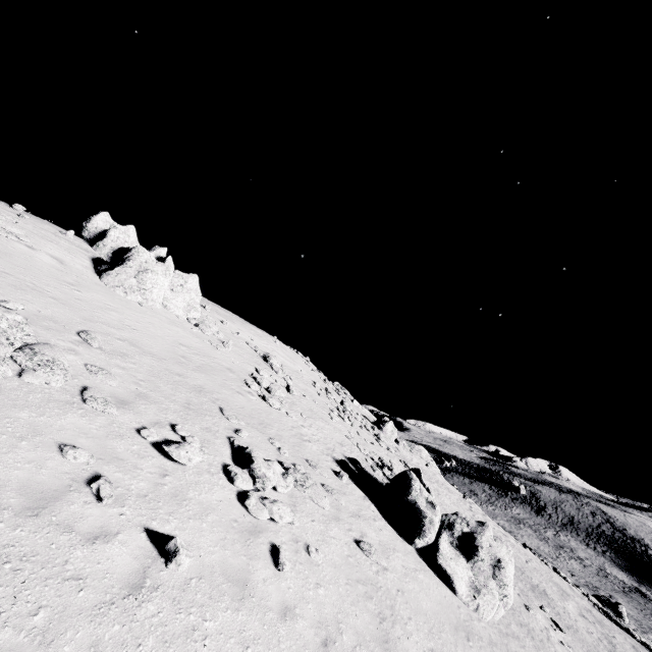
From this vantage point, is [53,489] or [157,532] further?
[157,532]

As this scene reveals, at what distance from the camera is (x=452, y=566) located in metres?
13.3

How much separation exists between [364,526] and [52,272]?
58.3 ft

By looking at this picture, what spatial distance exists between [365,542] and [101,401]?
9.73m

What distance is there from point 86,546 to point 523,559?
31029 millimetres

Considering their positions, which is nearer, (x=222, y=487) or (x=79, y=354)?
(x=222, y=487)

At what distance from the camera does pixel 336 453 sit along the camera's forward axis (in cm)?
1861

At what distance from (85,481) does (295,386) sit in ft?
64.9

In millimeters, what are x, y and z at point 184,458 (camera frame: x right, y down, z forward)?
(-3916, 3689, 9047)

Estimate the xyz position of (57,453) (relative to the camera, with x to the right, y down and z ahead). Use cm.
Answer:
(-578, 275, 702)

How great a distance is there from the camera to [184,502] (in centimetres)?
804

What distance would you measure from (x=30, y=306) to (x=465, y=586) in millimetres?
19398

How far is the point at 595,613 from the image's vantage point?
72.5 feet

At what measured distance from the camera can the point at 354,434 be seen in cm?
2662

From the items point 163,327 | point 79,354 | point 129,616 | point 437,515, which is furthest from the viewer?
point 163,327

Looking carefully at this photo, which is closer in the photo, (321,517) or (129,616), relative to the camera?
(129,616)

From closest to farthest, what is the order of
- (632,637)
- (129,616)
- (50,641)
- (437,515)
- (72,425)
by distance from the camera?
(50,641) → (129,616) → (72,425) → (437,515) → (632,637)

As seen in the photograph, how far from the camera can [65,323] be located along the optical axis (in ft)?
39.0

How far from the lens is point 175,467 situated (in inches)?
353

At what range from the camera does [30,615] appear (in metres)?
4.51

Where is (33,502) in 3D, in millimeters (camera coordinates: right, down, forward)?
(-5243, 3164, 5836)

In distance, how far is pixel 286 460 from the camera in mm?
13609

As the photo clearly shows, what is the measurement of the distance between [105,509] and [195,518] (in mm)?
2019
